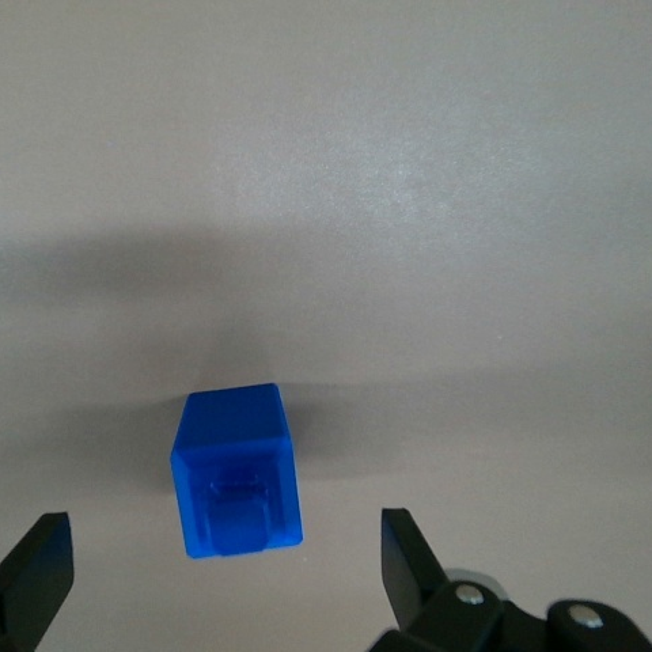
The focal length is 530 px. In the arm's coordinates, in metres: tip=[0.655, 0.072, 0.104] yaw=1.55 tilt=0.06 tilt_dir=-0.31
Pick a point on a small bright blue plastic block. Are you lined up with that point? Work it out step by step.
Small bright blue plastic block: pixel (232, 458)
Going straight down, the gripper lands at: (241, 443)
Offset right in the picture ≈ -0.003 m
Offset up in the picture ≈ -0.005 m
Picture right, in the arm's axes = (cos(yaw), sin(yaw)) = (cos(1.55), sin(1.55)) = (0.021, 1.000)
Picture up, in the arm's axes = (-sin(yaw), cos(yaw)) = (-1.000, 0.021)
Move = offset right · picture right + offset up · picture up = -0.003 · (0.021, 1.000) + (-0.005) · (-1.000, 0.021) = (0.005, -0.003) m
New position = tip + move = (0.655, 0.072) + (0.005, -0.003) = (0.660, 0.069) m
Distance to move = √(0.005² + (-0.003)²) = 0.006 m
Lined up (within 0.02 m)? 0.006 < 0.02, so yes
